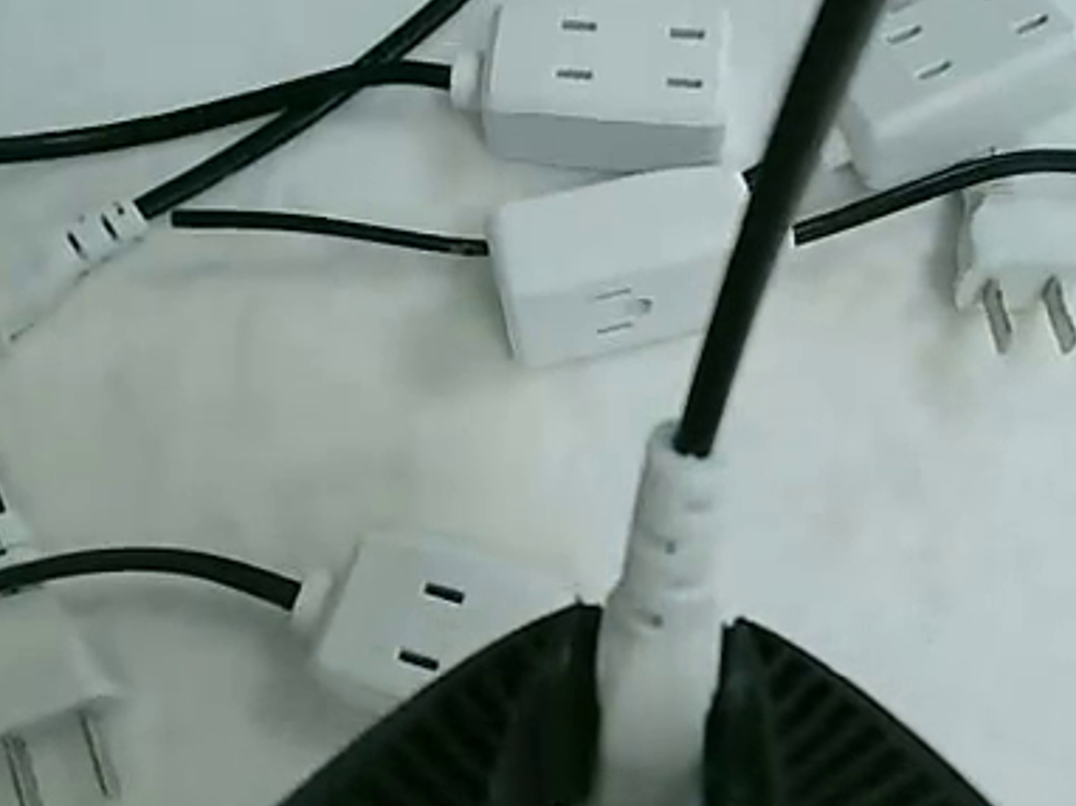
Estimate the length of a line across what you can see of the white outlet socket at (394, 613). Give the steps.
True span: about 3.5 cm
Opposite edges: (313, 660), (494, 556)
Span in pixels = sqrt((494 - 313)^2 + (660 - 556)^2) = 209 px
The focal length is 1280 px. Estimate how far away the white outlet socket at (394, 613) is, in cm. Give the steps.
Distance from the camera = focal length * true span / span in pixels = 1280 * 3.5 / 209 = 21.4 cm
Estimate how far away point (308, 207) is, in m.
0.268
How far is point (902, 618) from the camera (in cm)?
23.7
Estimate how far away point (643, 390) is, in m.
0.252
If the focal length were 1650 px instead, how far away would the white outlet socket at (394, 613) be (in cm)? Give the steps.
Distance from the camera = focal length * true span / span in pixels = 1650 * 3.5 / 209 = 27.6 cm
